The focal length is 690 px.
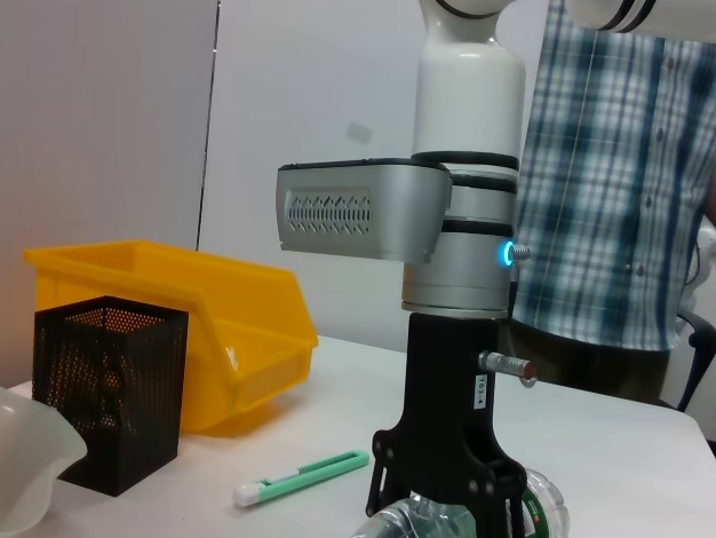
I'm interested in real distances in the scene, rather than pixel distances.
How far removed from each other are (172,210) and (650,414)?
1.936ft

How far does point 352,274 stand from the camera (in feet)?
2.960

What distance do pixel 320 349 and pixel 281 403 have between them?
19.3cm

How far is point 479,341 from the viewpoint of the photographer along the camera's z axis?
13.34 inches

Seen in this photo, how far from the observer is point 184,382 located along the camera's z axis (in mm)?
538

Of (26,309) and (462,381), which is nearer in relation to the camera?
(462,381)

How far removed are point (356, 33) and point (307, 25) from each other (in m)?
0.062

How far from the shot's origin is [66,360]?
17.53 inches

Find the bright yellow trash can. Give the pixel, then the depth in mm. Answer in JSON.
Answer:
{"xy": [199, 299], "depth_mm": 514}

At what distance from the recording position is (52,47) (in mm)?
629

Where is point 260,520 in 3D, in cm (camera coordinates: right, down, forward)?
(-6.2, 15.9, 44.2)

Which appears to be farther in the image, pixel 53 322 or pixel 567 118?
pixel 567 118

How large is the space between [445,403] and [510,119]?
0.466 ft

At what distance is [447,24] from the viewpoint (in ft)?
1.147

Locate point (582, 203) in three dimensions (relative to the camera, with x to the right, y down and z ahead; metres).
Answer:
(0.273, -0.080, 0.855)

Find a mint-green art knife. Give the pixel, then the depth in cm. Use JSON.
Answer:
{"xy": [304, 475], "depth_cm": 48.8}

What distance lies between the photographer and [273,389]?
22.77 inches

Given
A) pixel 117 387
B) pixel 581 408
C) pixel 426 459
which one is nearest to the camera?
pixel 426 459

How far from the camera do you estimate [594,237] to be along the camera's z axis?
0.862 meters
